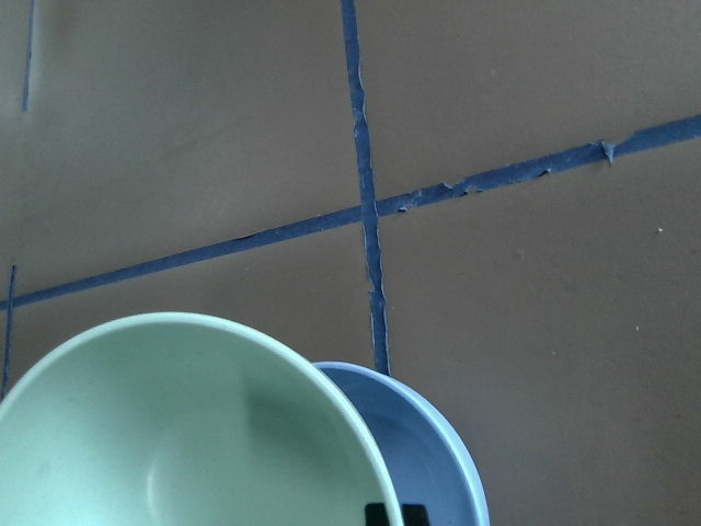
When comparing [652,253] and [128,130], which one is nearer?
[652,253]

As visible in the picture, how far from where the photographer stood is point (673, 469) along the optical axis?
20.6 centimetres

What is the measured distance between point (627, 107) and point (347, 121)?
0.504 feet

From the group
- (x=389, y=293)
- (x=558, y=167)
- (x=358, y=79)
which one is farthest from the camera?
(x=358, y=79)

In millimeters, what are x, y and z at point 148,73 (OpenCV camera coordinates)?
(-172, -158, 428)

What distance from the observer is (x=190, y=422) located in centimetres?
18.8

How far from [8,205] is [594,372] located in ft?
1.837

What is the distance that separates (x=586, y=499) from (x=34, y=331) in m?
0.463

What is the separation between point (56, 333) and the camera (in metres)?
0.444

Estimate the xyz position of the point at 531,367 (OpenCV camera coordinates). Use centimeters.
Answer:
(8.5, 5.0, 24.0)

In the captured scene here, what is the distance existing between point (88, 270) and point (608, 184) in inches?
15.73

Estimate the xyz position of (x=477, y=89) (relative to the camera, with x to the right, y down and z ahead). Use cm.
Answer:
(6.8, -9.3, 27.4)

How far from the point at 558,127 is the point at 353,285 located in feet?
0.448

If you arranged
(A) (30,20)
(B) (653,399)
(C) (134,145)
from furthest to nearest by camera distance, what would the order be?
1. (A) (30,20)
2. (C) (134,145)
3. (B) (653,399)

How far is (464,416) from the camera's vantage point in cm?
25.2

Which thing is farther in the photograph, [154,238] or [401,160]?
[154,238]

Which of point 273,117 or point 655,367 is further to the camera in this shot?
point 273,117

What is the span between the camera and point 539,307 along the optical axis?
0.242 m

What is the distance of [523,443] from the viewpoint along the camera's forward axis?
237 mm

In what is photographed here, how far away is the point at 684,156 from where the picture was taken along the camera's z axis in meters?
0.220

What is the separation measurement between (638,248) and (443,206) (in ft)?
0.312

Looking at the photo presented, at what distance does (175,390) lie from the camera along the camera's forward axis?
0.183 metres

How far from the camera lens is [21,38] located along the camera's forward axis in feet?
1.842
